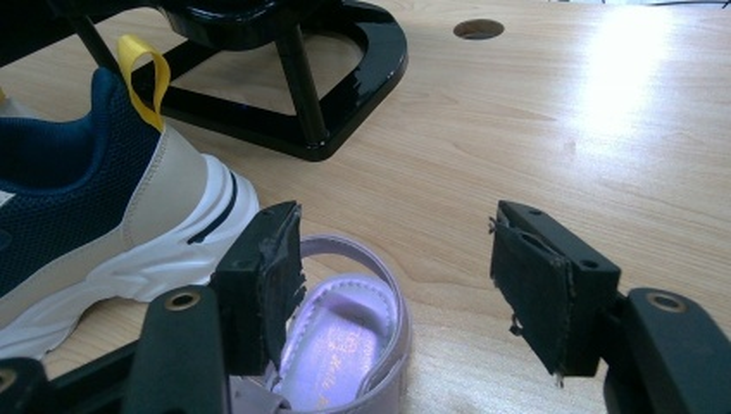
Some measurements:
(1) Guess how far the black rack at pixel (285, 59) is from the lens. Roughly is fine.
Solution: Somewhere near 0.22 metres.
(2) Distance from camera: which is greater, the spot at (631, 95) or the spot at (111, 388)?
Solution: The spot at (631, 95) is further.
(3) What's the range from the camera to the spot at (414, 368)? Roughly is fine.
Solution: It's roughly 0.16 metres from the lens.
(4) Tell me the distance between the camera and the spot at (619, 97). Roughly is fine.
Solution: Looks like 0.27 metres.
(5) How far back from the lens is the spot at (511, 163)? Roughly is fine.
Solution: Roughly 0.24 metres from the viewpoint.
